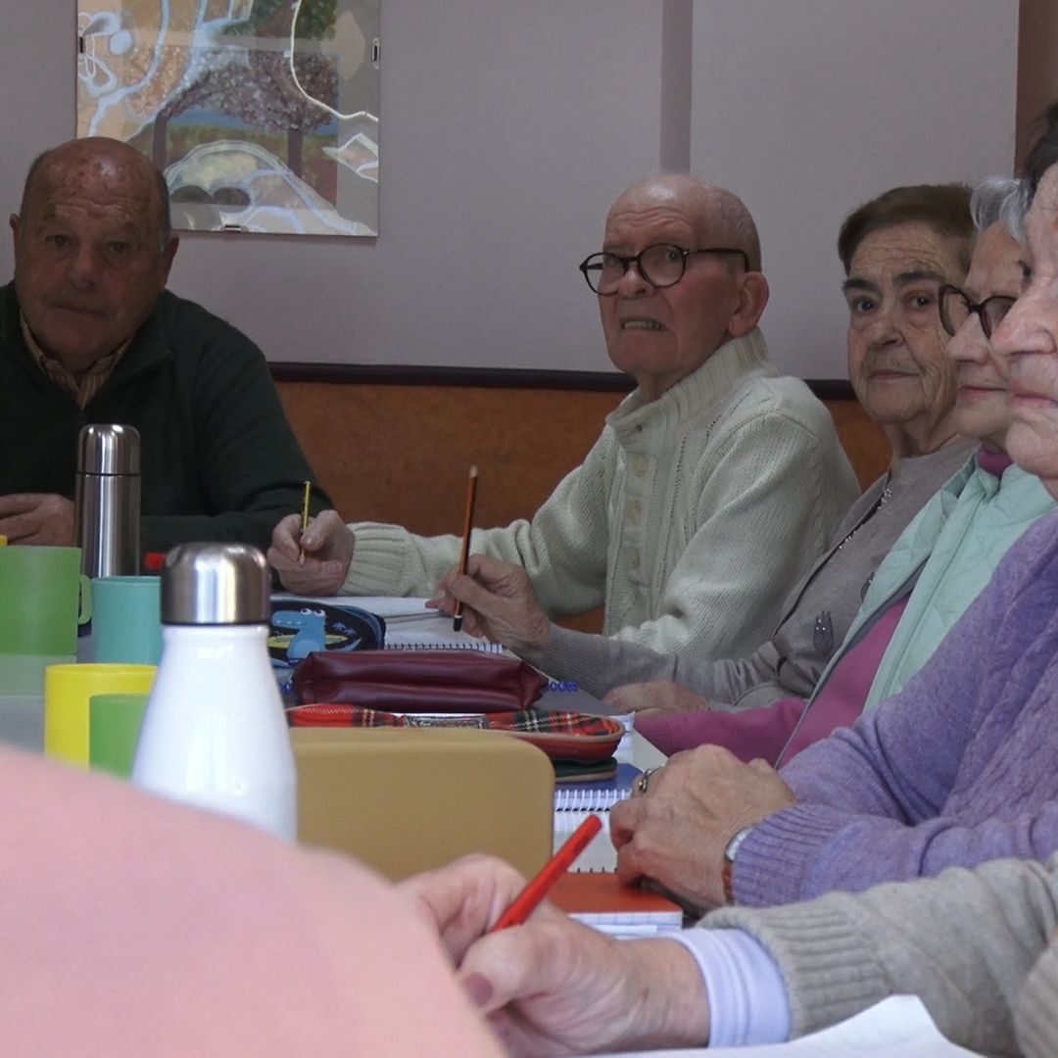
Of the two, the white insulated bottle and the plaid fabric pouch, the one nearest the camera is the white insulated bottle.
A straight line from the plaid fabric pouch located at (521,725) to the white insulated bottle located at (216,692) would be 87 cm long.
